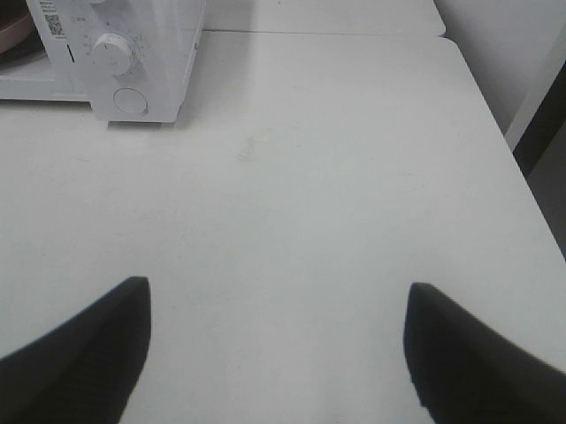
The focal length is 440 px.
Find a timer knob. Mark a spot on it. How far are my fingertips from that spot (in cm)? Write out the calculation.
Where the fingertips would meet: at (283, 310), depth ≈ 12.0 cm
Timer knob: at (115, 56), depth ≈ 43.7 cm
Forward = object depth − fingertip depth = 43.7 − 12.0 = 31.7 cm
Right of the fingertips ≈ -16.5 cm
Down from the fingertips ≈ -16.8 cm
Total distance = √(forward² + right² + down²) = √(31.7² + (-16.5)² + (-16.8)²) = 39.5 cm
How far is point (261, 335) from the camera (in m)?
0.365
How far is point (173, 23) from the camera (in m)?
0.495
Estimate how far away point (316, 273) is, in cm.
40.5
